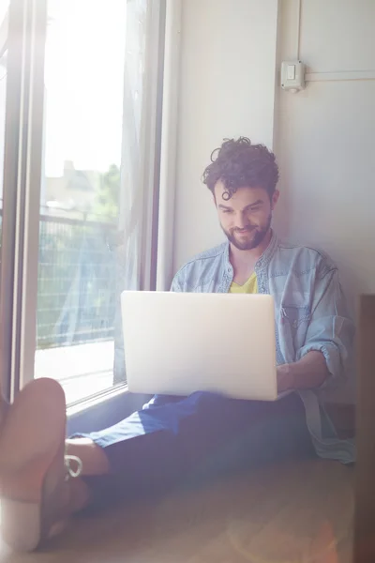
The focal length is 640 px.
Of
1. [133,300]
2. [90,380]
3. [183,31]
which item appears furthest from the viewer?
[183,31]

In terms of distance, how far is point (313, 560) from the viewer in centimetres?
131

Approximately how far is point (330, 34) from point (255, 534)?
6.84ft

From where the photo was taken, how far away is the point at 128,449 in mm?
1563

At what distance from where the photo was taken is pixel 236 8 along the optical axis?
2.77 metres

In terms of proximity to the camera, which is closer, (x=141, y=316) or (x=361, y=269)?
(x=141, y=316)

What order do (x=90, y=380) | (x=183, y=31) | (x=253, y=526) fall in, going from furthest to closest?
(x=183, y=31), (x=90, y=380), (x=253, y=526)

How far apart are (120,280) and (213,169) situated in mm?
589

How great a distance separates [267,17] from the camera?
2.72m

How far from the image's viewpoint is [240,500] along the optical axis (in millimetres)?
1692

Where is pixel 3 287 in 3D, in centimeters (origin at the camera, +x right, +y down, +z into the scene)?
(-52, 2, 180)

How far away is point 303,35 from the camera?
2729mm

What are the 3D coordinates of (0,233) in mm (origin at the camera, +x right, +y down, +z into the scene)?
(-525, -136, 1783)

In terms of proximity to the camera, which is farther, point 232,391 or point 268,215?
point 268,215

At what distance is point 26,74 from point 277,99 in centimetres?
127

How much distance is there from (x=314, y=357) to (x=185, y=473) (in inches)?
24.8

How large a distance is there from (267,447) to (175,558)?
0.72 m

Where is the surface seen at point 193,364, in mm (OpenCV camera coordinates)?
(17, 230, 1762)

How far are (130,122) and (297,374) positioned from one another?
1.29 metres

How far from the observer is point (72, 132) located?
7.02 ft

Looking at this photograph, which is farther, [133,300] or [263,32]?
[263,32]

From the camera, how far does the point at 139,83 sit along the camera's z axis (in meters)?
2.72

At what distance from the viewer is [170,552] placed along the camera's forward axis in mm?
1348
